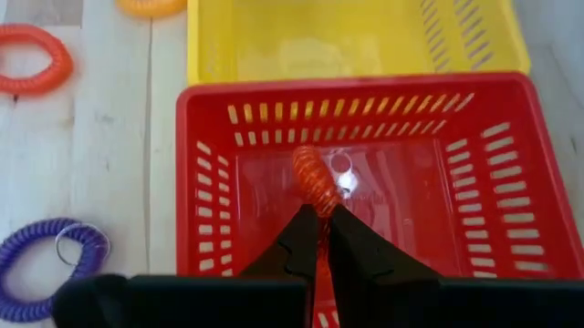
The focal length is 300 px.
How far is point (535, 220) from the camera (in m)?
0.127
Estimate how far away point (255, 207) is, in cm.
16.3
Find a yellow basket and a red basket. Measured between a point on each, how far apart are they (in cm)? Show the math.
Yellow basket: pixel (260, 40), depth ≈ 19.2 cm
Red basket: pixel (432, 141), depth ≈ 17.8 cm
Offset in the image plane ≈ 12.4 cm
Depth offset = 19.2 − 17.8 = 1.4 cm
Straight-line distance = √(offset in the image plane² + depth offset²) = √(12.4² + 1.4²) = 12.5 cm
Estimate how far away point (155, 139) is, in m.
0.173
